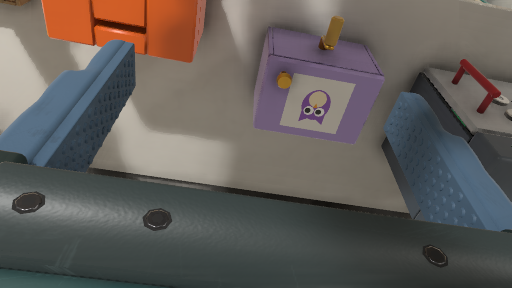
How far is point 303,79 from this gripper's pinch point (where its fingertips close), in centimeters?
30.2

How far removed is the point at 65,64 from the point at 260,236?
1.927 ft

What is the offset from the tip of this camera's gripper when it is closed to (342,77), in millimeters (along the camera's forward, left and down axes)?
(289, -103, -59)

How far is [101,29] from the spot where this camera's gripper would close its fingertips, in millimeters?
333

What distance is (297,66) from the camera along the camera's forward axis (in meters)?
0.432

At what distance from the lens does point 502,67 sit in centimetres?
54.0

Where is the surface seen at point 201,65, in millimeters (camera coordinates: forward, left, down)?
(546, 84, -121)

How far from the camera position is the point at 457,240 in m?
0.069

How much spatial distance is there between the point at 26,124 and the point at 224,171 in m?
0.595

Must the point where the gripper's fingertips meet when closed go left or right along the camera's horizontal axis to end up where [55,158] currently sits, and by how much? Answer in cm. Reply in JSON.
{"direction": "left", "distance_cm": 5.4}

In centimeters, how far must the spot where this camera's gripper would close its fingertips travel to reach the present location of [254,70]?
40.9

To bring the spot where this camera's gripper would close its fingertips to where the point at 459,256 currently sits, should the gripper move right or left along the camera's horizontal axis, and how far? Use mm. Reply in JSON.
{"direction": "right", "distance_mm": 33}

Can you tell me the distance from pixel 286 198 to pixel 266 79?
354mm

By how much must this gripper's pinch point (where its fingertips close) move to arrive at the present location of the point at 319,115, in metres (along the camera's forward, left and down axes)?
(0.324, -0.080, -0.015)

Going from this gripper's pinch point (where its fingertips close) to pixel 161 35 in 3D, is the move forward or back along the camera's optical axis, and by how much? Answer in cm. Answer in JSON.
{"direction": "forward", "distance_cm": 25.9}

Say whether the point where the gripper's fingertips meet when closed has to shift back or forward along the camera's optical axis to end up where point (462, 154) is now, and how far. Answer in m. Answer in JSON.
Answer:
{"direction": "back", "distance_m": 0.033}

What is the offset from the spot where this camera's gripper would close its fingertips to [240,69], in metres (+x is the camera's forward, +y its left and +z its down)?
(0.398, 0.029, -0.092)

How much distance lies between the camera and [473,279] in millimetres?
62

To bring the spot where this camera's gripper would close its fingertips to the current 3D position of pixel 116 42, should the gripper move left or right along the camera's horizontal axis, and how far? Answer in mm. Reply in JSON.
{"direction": "left", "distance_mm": 58}

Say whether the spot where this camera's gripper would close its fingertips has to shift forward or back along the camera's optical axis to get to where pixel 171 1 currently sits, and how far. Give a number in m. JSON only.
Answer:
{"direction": "forward", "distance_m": 0.235}
